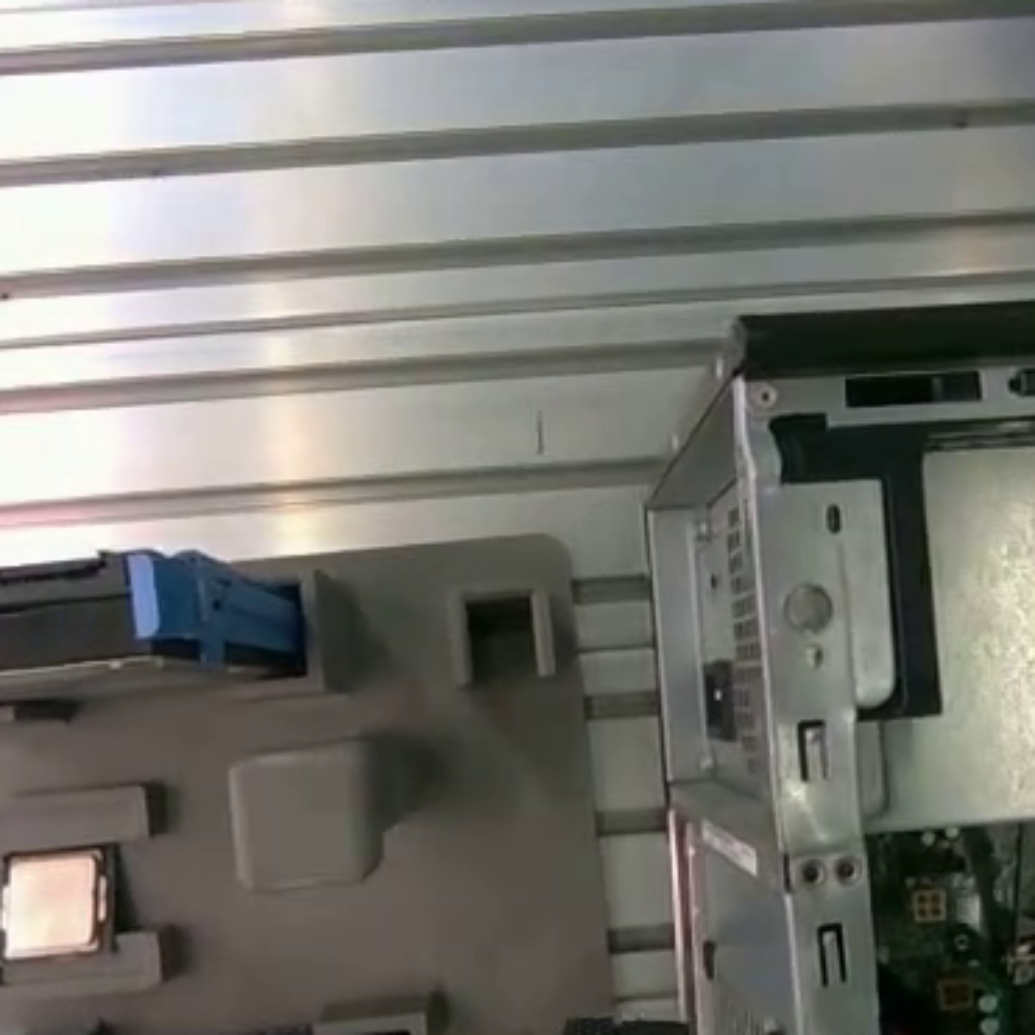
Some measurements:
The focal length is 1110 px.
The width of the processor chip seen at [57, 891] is 0.03 metres.
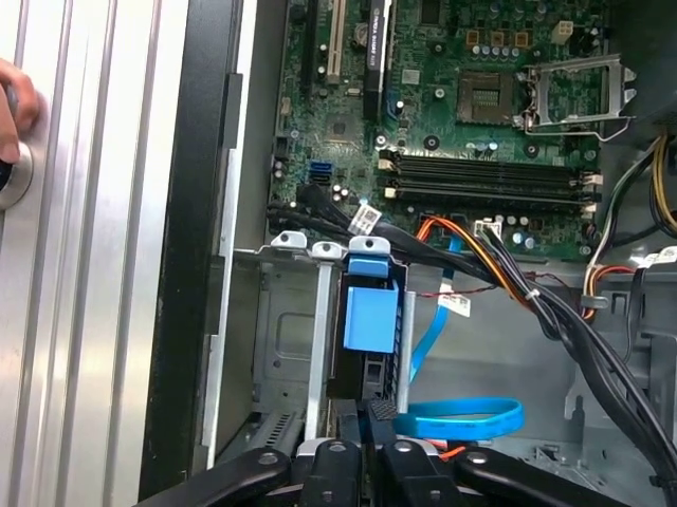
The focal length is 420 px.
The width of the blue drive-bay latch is 0.02 metres.
